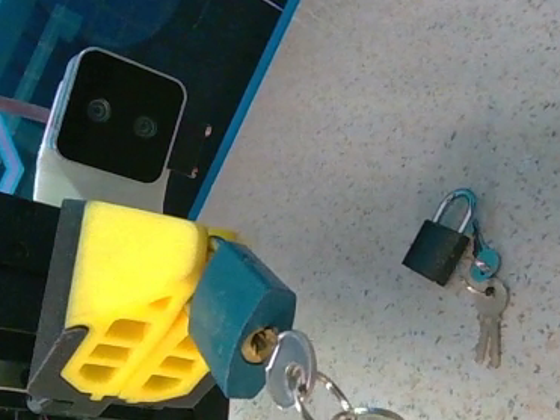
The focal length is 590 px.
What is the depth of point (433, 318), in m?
0.299
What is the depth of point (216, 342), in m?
0.121
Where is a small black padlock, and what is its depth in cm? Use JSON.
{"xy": [438, 247], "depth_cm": 30.0}
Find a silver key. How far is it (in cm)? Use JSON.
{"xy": [489, 293], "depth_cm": 27.2}
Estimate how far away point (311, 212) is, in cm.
46.1
